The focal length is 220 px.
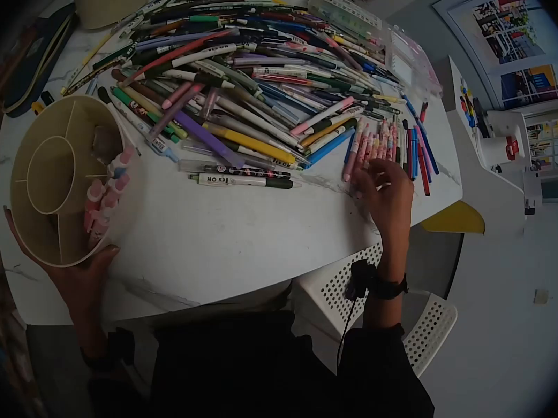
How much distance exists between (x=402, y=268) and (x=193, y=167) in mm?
322

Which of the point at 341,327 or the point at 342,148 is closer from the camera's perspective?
the point at 342,148

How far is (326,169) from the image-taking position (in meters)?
0.310

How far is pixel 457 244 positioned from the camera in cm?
183.2

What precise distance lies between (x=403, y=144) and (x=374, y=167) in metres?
0.134

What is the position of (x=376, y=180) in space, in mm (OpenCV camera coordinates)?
(163, -48, 331)

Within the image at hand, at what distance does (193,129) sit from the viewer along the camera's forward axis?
0.730ft

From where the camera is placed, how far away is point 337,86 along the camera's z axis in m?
0.311

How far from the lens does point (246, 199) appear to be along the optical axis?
26.3 centimetres

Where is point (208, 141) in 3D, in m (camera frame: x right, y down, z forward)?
(-0.080, -0.077, 0.227)

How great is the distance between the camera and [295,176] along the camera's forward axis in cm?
29.1

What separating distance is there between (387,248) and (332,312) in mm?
491

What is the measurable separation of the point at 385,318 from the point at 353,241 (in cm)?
14.8

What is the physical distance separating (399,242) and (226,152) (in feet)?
0.844

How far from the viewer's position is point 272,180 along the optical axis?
0.269 metres

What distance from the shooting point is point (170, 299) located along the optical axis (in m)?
0.224

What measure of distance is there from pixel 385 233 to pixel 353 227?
0.062 meters

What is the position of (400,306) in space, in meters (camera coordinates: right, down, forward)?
(0.208, 0.168, 0.299)

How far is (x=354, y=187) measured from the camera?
0.328 metres
